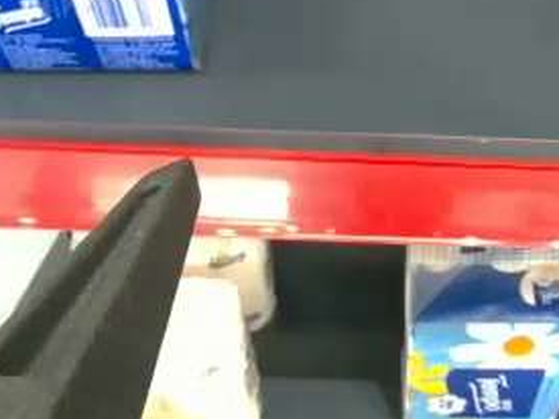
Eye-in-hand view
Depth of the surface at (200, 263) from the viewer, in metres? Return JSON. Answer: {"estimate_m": 0.616}
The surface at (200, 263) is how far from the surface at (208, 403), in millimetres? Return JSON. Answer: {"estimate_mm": 121}
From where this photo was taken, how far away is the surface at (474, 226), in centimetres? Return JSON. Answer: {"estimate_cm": 27.0}
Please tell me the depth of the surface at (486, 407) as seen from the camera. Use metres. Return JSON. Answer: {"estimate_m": 0.544}
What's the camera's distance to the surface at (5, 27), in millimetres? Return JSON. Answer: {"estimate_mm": 304}
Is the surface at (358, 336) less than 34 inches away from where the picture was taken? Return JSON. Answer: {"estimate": true}
